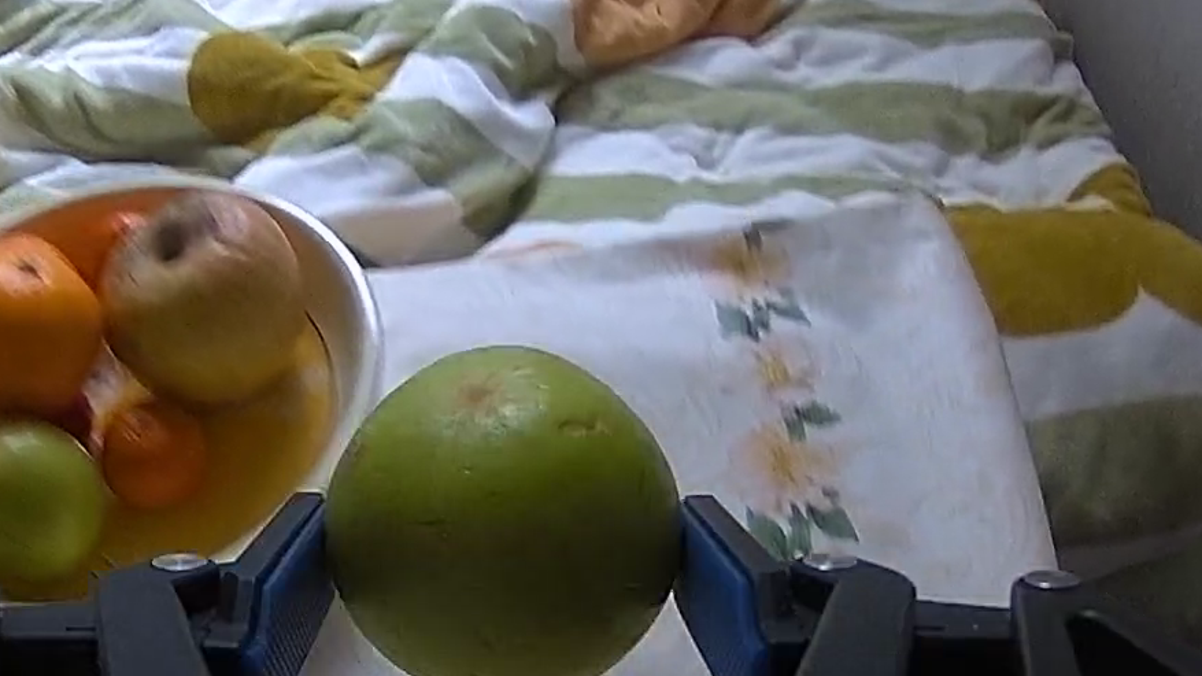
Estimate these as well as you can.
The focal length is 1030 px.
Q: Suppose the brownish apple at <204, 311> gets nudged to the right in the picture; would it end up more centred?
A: yes
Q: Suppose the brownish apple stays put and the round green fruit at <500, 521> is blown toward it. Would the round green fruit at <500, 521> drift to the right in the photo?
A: no
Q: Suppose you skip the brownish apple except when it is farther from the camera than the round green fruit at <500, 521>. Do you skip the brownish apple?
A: no
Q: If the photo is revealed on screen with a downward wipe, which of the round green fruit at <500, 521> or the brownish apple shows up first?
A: the brownish apple
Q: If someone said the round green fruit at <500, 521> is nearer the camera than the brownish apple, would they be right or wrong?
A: right
